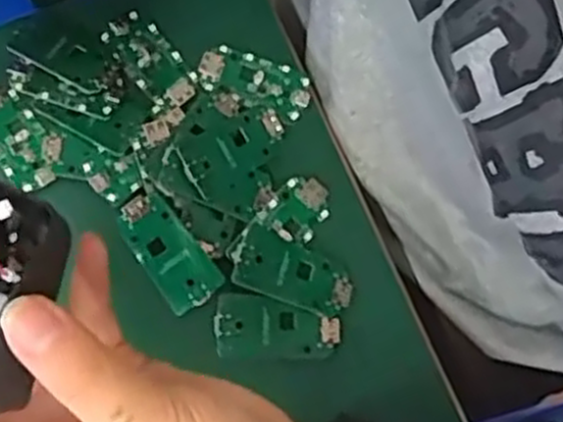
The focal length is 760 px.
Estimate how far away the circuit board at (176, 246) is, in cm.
39.8
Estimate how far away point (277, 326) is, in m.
0.391
